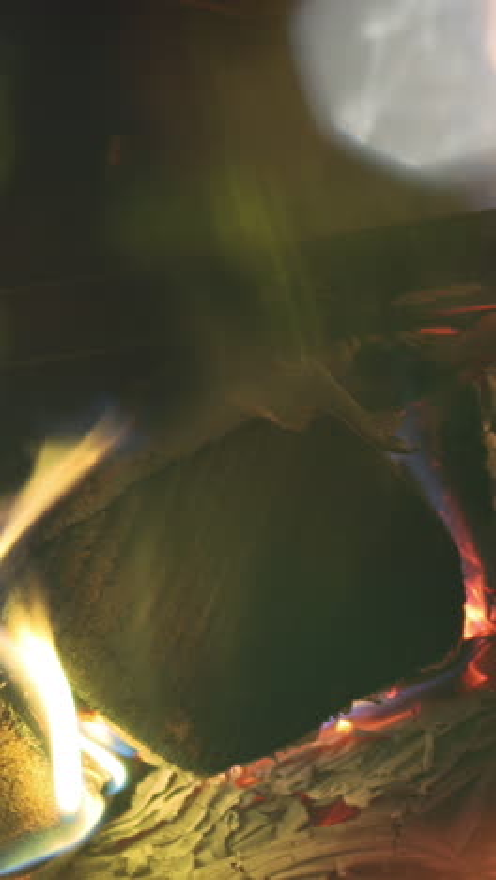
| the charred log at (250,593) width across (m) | 0.120 |
